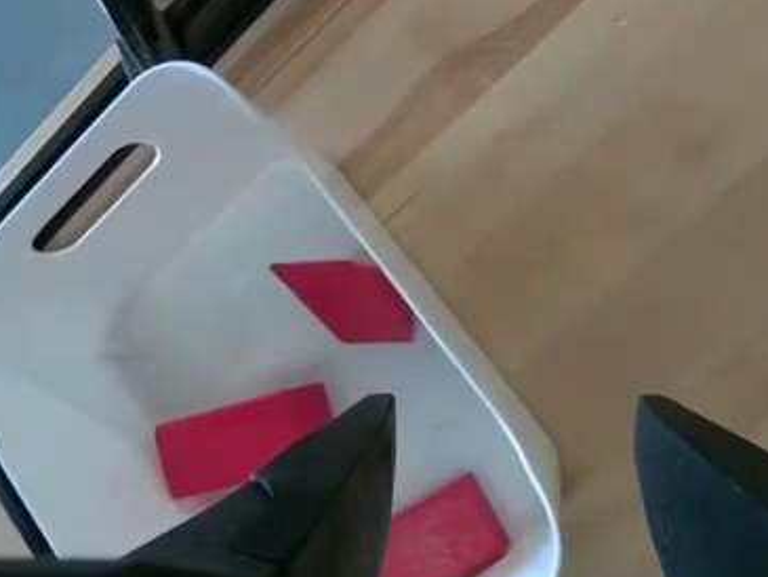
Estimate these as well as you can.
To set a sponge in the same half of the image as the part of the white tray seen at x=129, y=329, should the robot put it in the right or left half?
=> left
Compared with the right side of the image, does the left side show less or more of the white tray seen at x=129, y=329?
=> more
